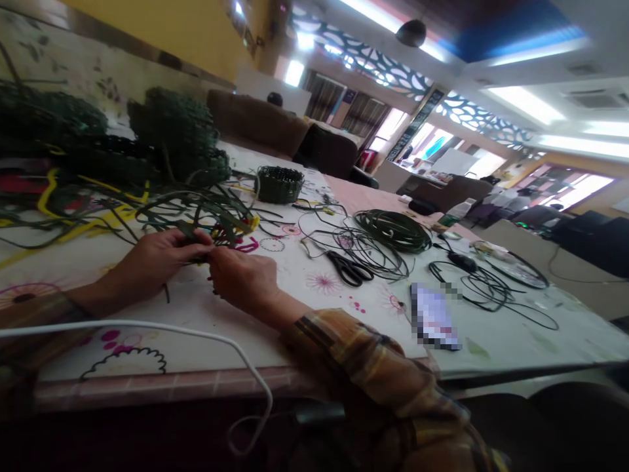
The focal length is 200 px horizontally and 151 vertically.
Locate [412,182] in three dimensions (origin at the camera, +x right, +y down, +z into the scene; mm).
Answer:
(1737, -1257, 3680)

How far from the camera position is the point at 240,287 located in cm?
23.5

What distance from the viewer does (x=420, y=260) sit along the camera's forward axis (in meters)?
0.632

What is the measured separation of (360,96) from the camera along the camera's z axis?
4.567 meters

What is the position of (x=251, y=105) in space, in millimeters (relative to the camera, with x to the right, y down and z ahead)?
(-433, -1176, 1414)

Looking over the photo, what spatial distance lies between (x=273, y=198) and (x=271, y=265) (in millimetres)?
409

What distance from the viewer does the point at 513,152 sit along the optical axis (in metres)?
6.199

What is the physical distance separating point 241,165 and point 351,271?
67.4 cm

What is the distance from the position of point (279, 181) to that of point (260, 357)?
0.527 m

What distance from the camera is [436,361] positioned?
1.075 feet

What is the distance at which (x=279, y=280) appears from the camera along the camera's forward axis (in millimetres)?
375

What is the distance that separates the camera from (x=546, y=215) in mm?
3003

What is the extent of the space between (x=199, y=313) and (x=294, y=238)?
0.285 metres

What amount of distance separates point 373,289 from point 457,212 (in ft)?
2.348

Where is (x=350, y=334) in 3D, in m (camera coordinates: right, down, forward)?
(0.043, 0.156, 0.240)

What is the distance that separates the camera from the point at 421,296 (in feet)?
1.491

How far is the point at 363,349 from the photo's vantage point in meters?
0.229
